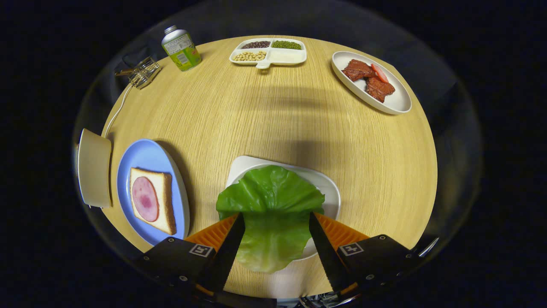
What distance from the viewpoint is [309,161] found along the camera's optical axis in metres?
0.176

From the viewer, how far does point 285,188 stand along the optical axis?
14.4 centimetres

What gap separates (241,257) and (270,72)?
1.056 feet

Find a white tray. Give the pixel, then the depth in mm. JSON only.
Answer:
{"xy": [329, 191], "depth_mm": 161}

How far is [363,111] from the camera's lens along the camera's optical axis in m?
0.185

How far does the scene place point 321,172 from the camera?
172mm

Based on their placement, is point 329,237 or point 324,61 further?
point 324,61

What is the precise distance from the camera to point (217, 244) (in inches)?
3.03

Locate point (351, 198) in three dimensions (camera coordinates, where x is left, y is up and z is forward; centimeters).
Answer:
(-9.9, -6.0, 16.5)

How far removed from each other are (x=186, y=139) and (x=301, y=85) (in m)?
0.208

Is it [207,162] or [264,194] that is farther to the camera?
[207,162]

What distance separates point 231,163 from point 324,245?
5.94 inches

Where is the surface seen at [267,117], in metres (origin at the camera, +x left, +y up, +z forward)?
(0.014, 0.067, 0.188)

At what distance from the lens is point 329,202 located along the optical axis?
0.158 m

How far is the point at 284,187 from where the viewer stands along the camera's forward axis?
0.473 ft

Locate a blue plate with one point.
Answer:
(145,158)

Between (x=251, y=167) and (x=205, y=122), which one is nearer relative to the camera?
(x=251, y=167)

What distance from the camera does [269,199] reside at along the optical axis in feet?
0.467

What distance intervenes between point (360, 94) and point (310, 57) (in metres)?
0.153
